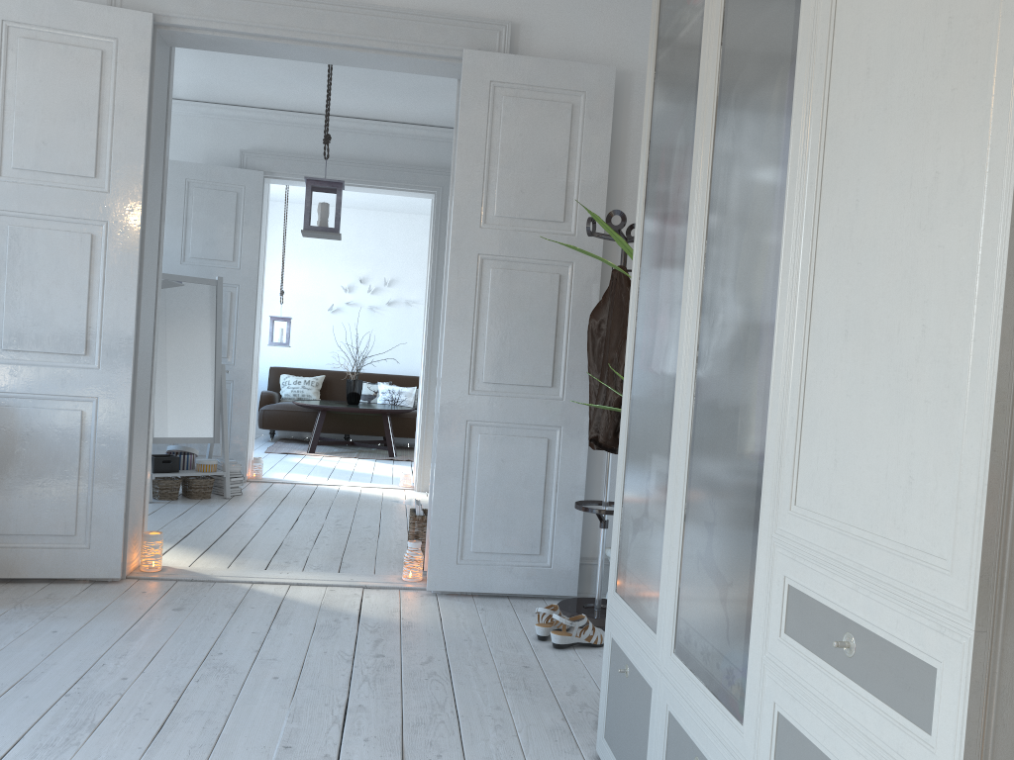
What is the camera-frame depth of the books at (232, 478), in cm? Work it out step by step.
Opposite edges: (213, 478), (245, 476)
Real size across the view: about 21.6 cm
Size in pixels = sqrt((245 - 213)^2 + (478 - 476)^2) = 32 px
Focal length: about 880 px
Distance from the camera = focal length * real size / size in pixels = 880 * 21.6 / 32 = 594.0 cm
